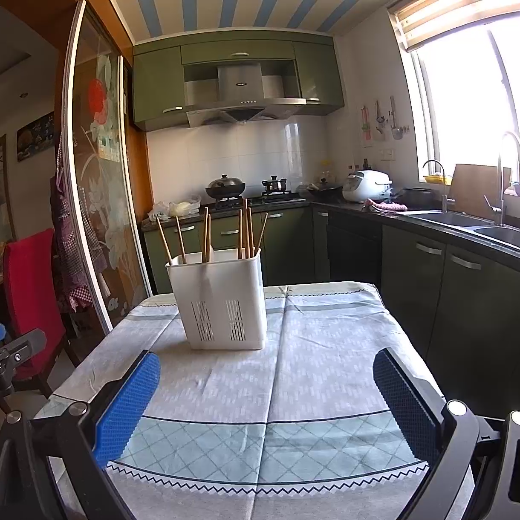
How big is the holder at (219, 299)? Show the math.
Physical size: about 14.1 cm
Edge pixels: (177, 307), (264, 297)
Size in pixels = sqrt((264 - 177)^2 + (307 - 297)^2) = 88 px
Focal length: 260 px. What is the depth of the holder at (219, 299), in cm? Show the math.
Depth = focal length * physical size / size in pixels = 260 * 14.1 / 88 = 41.7 cm
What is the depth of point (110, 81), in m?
1.078
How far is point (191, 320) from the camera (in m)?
0.417
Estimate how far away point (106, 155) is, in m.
1.177
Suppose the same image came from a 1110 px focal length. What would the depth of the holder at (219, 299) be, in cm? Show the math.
Depth = focal length * physical size / size in pixels = 1110 * 14.1 / 88 = 177.9 cm
